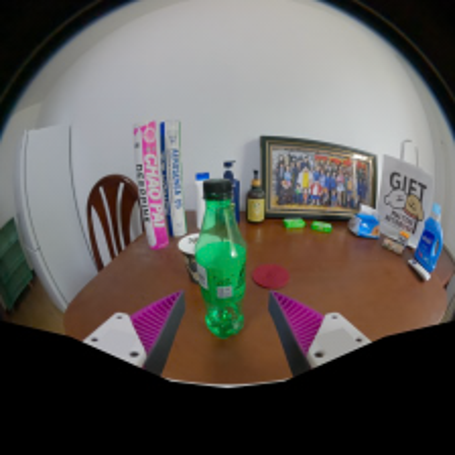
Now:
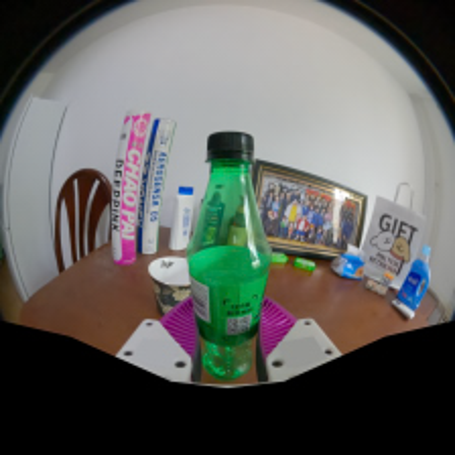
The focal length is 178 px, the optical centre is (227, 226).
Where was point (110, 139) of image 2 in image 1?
[124, 144]
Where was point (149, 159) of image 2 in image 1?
[164, 157]
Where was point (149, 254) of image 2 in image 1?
[180, 236]
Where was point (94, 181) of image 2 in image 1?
[119, 184]
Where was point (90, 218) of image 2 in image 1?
[122, 217]
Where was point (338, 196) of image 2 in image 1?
[346, 158]
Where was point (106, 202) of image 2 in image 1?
[134, 199]
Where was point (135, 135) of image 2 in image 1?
[146, 142]
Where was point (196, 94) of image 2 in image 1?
[192, 88]
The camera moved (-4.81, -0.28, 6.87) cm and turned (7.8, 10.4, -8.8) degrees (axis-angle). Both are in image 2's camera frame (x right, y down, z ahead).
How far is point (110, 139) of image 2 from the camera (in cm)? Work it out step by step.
Match in image 1: (124, 144)
Lens distortion: too large to triangulate
Estimated depth ≈ 64.8 cm
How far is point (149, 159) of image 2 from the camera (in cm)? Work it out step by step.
Match in image 1: (164, 157)
Lens distortion: too large to triangulate
Estimated depth ≈ 42.3 cm
